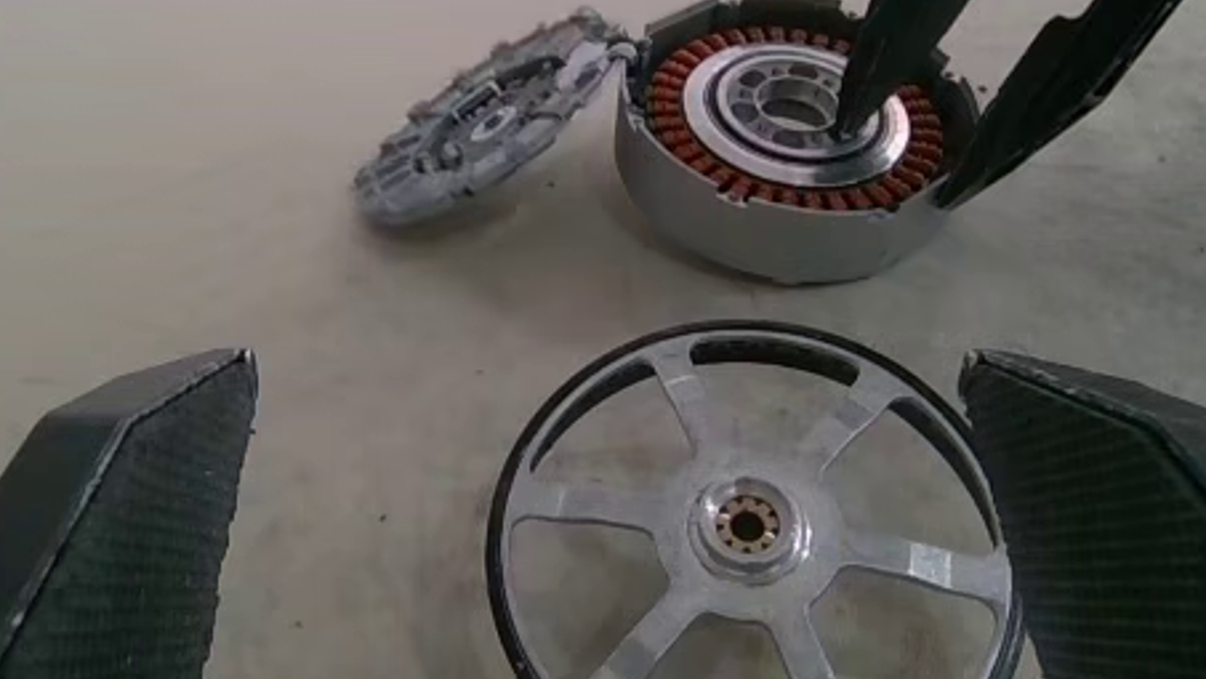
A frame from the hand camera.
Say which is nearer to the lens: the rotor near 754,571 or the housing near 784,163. It's the rotor.
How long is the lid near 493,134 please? close to 8.6 centimeters
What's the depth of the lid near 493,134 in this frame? Close to 27.9 centimeters.
